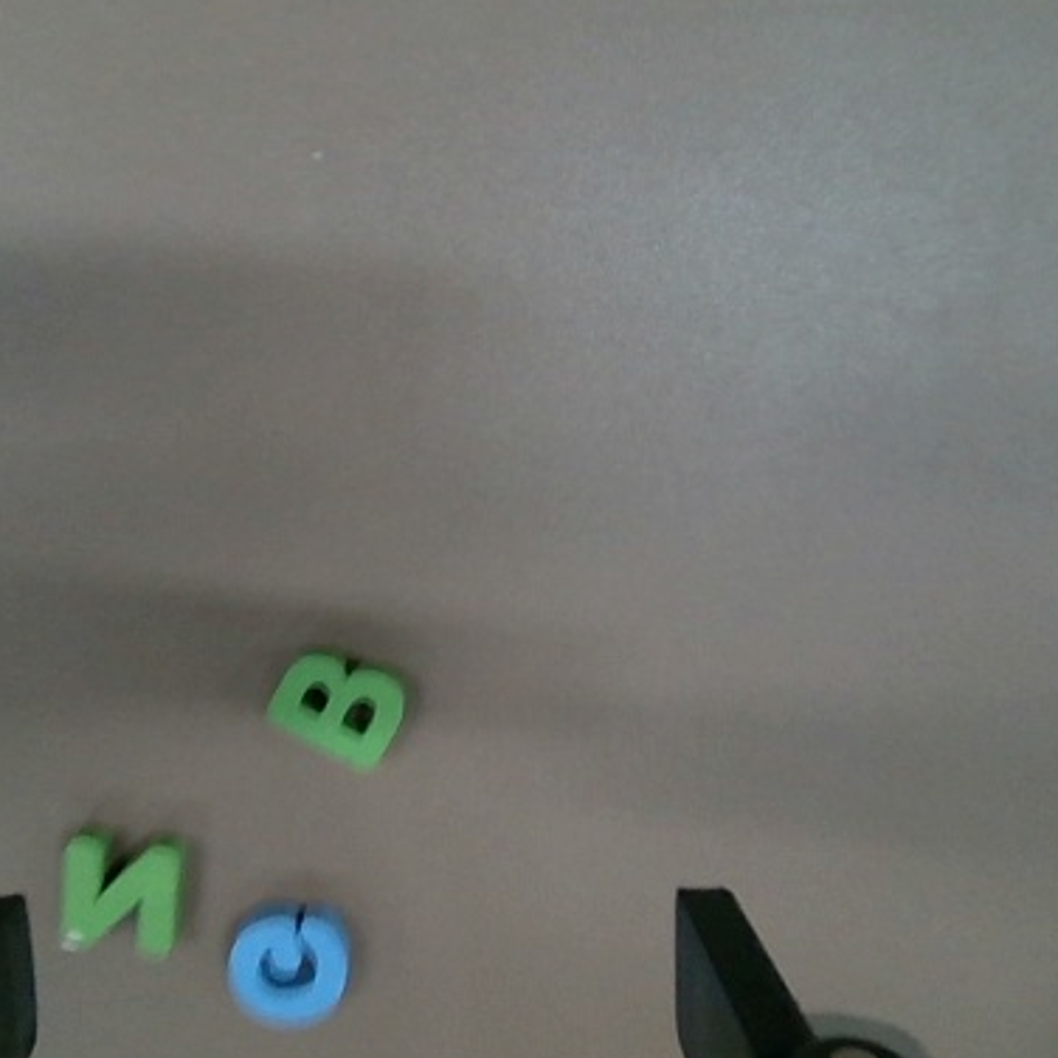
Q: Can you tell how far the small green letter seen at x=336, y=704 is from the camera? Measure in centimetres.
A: 27.3 cm or so.
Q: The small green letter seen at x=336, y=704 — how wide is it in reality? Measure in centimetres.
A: Somewhere near 3.1 cm.
